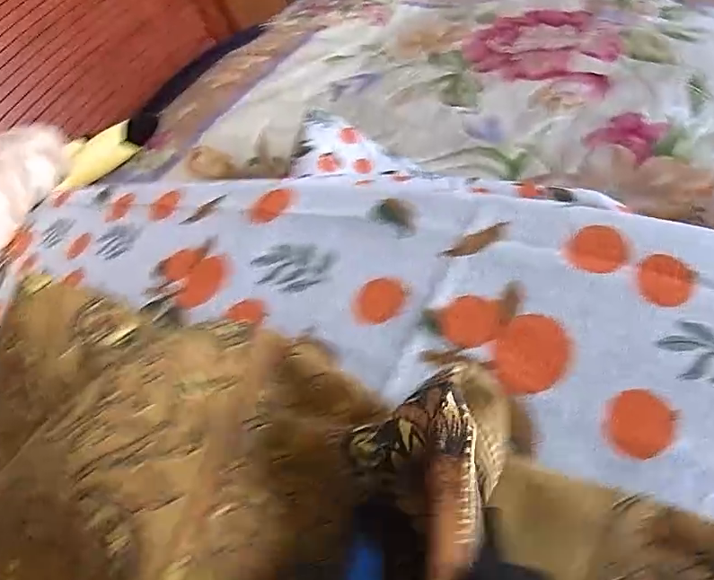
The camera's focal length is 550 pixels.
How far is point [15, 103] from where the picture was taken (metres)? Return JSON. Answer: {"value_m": 0.789}
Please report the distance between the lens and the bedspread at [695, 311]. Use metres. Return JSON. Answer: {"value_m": 0.128}
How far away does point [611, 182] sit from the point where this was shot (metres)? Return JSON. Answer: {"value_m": 0.514}
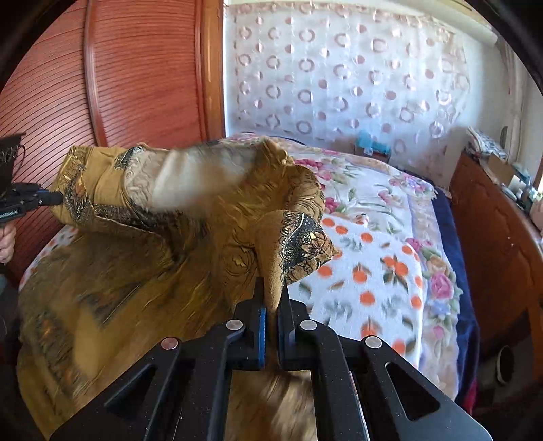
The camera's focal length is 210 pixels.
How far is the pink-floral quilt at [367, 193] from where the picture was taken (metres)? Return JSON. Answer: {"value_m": 0.854}
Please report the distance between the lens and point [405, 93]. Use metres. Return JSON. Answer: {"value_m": 1.165}
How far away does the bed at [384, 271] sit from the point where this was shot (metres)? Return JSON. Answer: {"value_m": 0.242}
